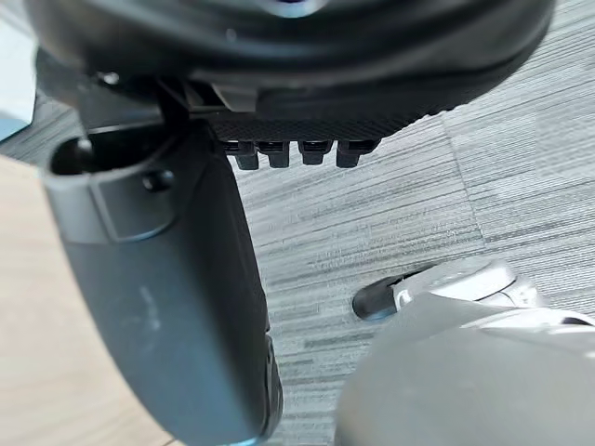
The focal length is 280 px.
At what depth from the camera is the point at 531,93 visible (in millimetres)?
535

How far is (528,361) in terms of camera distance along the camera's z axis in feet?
0.401

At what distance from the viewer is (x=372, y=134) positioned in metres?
0.078

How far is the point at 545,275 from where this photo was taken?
48.5 cm

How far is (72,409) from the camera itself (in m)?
0.368

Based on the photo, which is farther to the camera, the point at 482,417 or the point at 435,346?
the point at 435,346

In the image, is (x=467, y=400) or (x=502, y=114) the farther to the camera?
(x=502, y=114)

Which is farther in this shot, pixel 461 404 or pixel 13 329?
pixel 13 329

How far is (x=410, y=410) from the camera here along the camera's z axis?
0.414 ft

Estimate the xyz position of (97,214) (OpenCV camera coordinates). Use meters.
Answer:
(-0.034, -0.002, 0.046)

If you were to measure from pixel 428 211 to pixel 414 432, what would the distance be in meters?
0.511

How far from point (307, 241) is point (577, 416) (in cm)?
56.4

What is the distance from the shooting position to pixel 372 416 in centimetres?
13.1

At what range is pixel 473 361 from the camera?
5.30 inches

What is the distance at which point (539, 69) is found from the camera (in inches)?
21.09

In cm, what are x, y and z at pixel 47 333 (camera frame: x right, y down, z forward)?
(-33.4, 14.0, 36.5)

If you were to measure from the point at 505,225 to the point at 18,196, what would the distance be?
768mm

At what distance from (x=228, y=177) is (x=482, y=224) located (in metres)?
0.587

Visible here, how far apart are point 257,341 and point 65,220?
0.166ft

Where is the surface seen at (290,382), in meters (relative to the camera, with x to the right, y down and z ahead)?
(-0.026, 0.340, 0.614)

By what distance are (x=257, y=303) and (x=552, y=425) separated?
0.372 feet

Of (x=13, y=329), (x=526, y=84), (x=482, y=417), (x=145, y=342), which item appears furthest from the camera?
(x=526, y=84)

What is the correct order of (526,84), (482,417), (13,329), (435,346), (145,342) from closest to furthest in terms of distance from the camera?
(145,342) < (482,417) < (435,346) < (13,329) < (526,84)
